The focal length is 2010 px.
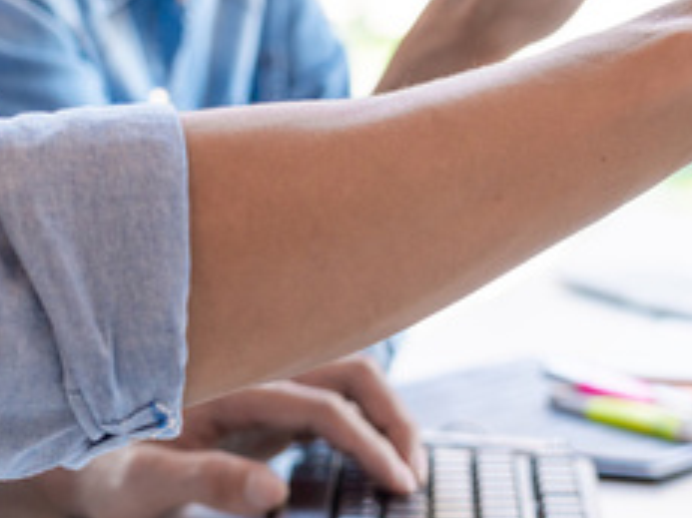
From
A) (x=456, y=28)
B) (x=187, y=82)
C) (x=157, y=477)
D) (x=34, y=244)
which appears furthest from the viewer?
(x=187, y=82)

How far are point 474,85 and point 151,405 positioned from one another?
15cm

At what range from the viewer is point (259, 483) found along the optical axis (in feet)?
3.14

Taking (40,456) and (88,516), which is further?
(88,516)

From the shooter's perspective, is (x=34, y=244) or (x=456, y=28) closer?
(x=34, y=244)

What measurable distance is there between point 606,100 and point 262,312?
0.13 m

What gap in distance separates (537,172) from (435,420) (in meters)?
0.58

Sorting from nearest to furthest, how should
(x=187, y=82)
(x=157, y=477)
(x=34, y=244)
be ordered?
1. (x=34, y=244)
2. (x=157, y=477)
3. (x=187, y=82)

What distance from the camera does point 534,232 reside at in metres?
0.64

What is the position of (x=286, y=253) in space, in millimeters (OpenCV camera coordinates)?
(-19, -2, 635)

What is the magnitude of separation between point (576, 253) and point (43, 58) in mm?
634

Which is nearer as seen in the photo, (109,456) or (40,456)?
(40,456)

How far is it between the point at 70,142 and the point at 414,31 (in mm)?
613

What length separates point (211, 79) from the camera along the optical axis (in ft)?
5.80

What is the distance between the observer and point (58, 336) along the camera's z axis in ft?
2.03

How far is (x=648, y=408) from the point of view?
1.17m

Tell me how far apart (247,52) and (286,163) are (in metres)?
1.16

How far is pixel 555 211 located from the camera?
64 cm

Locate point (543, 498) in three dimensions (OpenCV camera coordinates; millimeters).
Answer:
(95, 115, 960)

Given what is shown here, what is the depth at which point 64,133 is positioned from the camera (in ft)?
2.09

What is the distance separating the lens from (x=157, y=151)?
0.63 m

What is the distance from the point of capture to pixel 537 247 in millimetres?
647

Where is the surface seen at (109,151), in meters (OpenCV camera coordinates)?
(-0.07, -0.03, 0.63)
